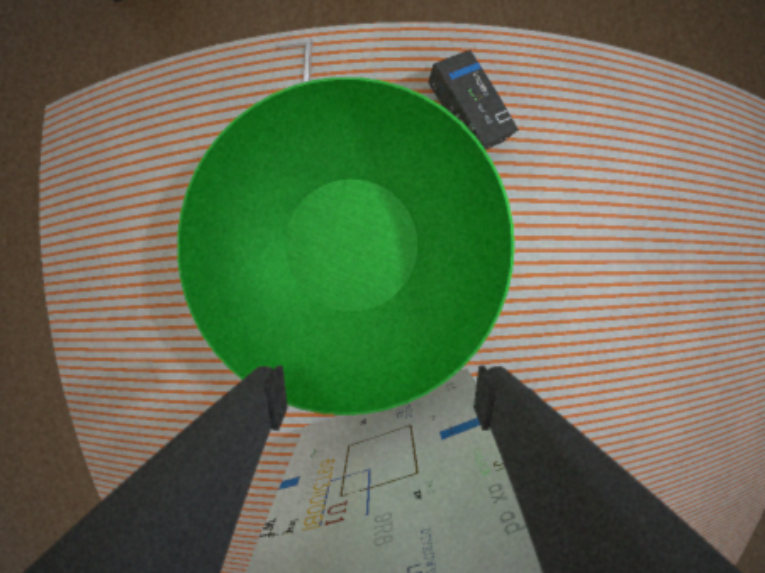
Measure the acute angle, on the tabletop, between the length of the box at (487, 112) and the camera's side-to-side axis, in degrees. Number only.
62
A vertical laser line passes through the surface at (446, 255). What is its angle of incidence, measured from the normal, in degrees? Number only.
47
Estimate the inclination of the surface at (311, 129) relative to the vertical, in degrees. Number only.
32
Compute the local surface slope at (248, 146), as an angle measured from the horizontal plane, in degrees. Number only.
70
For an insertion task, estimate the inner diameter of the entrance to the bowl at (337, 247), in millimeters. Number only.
166
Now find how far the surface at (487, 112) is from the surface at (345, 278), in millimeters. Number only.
138
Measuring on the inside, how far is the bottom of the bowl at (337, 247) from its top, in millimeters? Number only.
70
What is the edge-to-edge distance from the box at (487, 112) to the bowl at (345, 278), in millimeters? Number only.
24
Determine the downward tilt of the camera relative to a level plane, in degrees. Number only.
83
